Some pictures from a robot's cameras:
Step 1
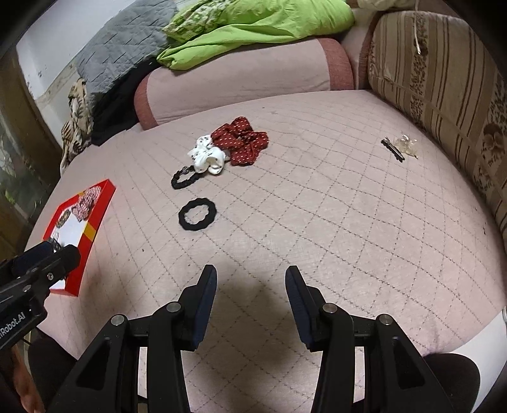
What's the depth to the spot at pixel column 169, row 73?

49.5 cm

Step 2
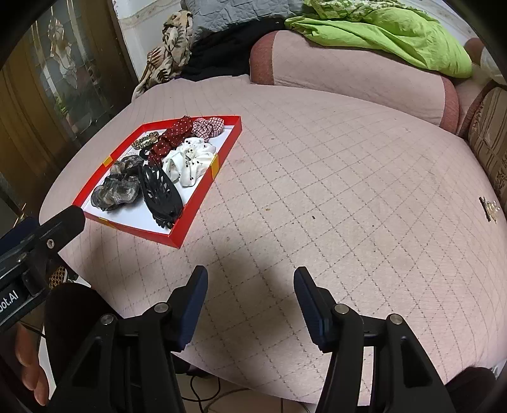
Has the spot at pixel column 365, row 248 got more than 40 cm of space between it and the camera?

No

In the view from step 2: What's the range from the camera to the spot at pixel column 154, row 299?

18.6 cm

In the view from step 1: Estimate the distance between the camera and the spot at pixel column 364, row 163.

25.7 cm

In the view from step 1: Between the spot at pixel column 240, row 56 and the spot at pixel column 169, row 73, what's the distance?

25.2 cm

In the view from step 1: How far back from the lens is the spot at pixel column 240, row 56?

45.8 cm

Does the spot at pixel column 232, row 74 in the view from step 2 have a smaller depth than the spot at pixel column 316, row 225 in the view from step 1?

No

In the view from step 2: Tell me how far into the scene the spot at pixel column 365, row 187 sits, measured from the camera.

24.4 cm

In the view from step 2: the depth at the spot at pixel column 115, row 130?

49.1 cm

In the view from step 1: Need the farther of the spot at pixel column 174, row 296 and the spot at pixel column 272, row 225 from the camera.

The spot at pixel column 272, row 225

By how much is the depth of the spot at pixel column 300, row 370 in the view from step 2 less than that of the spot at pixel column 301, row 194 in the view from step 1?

11.4 cm

